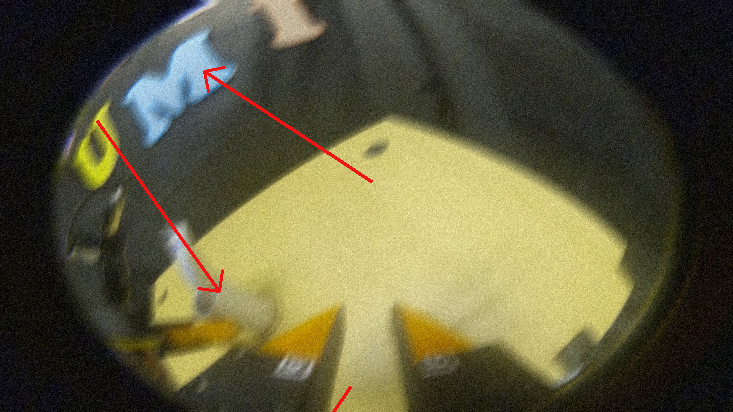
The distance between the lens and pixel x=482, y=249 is 9.1 inches.
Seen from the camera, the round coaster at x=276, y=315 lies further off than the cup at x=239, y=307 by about 2.1 inches.
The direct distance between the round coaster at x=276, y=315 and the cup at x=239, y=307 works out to 2.9 inches.
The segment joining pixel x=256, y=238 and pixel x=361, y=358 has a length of 13.8 inches.
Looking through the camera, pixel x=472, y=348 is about 2.5 inches away.
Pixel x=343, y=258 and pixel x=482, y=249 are 7.7 inches apart.
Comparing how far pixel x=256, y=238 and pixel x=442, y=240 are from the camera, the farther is pixel x=256, y=238.
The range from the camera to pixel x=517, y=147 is 18.0 inches.
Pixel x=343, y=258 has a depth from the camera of 11.7 inches.
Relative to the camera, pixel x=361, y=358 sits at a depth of 7.1 inches.
